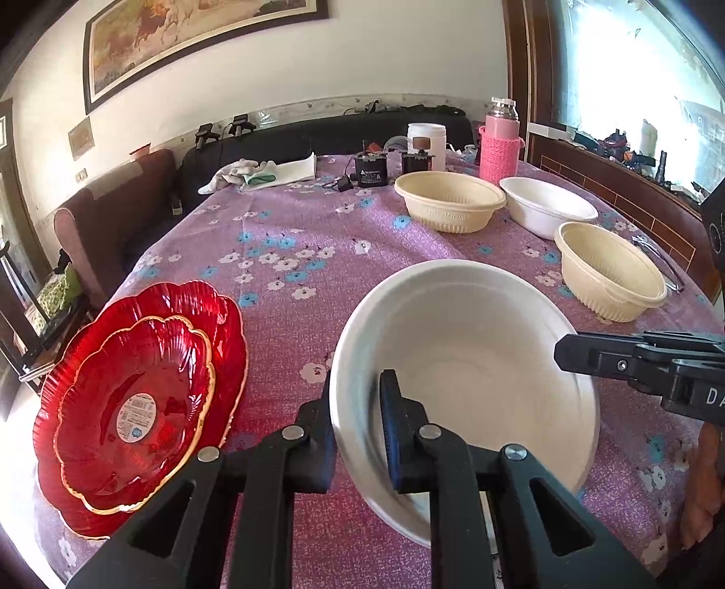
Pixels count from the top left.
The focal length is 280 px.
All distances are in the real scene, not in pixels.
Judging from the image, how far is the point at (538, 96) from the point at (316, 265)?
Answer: 166.7cm
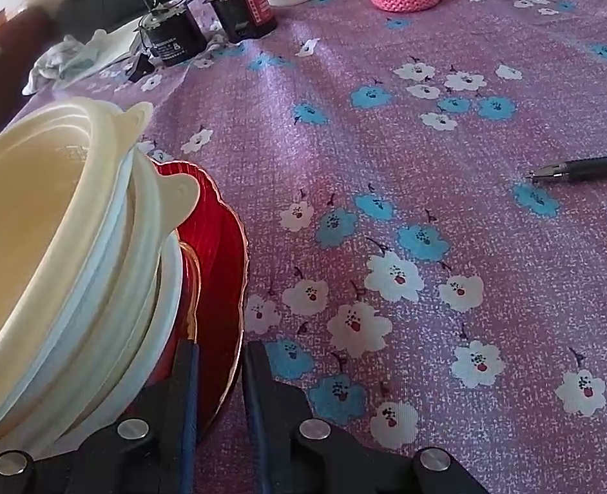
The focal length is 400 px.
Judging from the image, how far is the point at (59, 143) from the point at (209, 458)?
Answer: 13.5cm
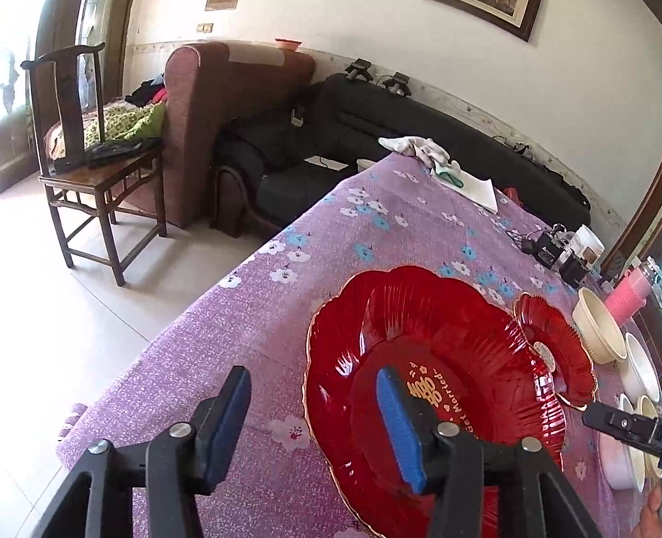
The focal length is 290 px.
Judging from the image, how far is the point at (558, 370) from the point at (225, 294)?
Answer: 37.5cm
